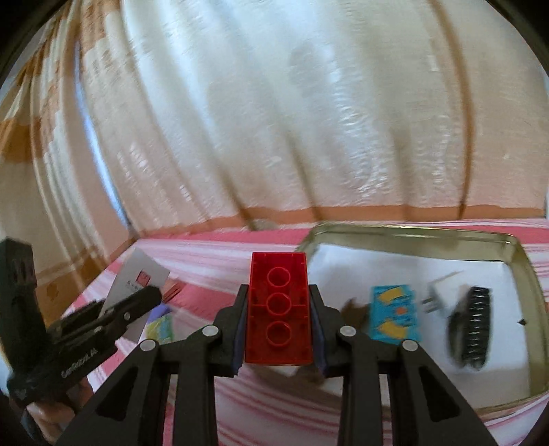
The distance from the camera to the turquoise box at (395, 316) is 15 cm.
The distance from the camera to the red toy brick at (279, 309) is 10 cm.
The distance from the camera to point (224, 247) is 41 cm.
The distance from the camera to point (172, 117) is 32 cm.
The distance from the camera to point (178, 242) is 51 cm.
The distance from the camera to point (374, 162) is 27 cm.
